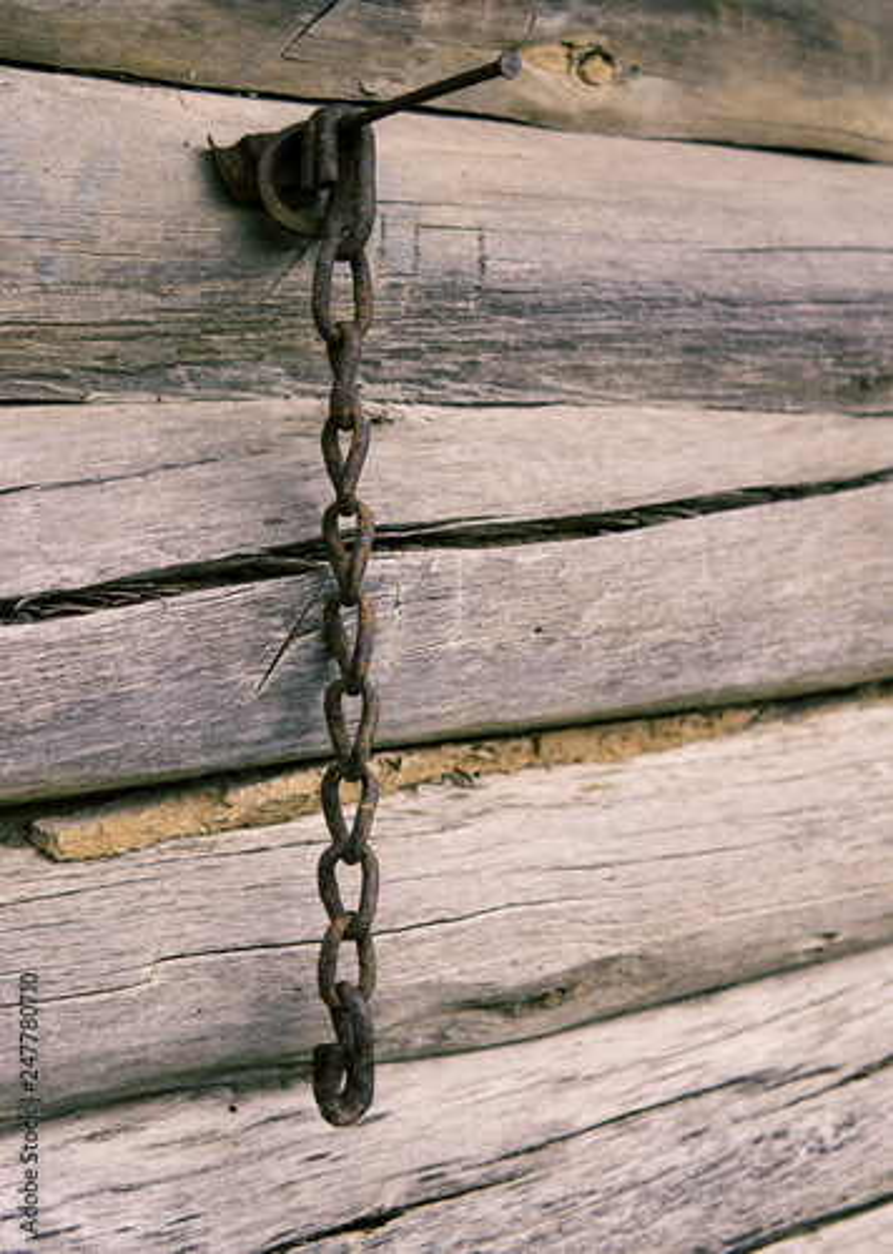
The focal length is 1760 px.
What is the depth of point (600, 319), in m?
0.977
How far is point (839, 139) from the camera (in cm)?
106.3
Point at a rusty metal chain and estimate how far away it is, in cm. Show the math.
Location: (347, 422)
Edges: (332, 106), (354, 1122)
Span in pixels = sqrt((354 - 332)^2 + (1122 - 106)^2) = 1016 px
Actual span: about 49.0 cm
Distance = focal length * actual span / span in pixels = 1760 * 49.0 / 1016 = 84.9 cm
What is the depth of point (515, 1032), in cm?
98.8
